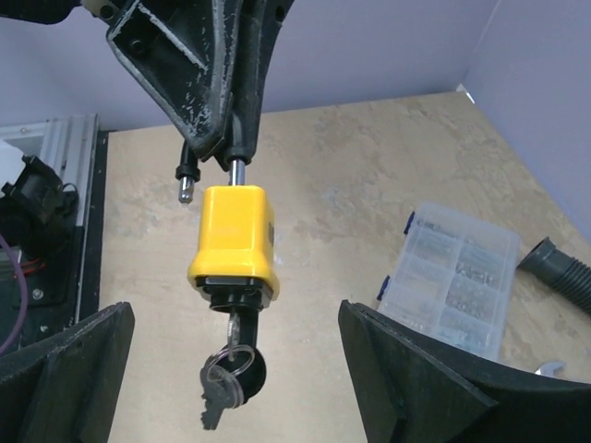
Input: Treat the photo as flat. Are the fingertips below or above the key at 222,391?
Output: Above
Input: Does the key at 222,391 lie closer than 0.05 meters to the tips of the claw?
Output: Yes
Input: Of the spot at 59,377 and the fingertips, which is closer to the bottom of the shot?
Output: The spot at 59,377
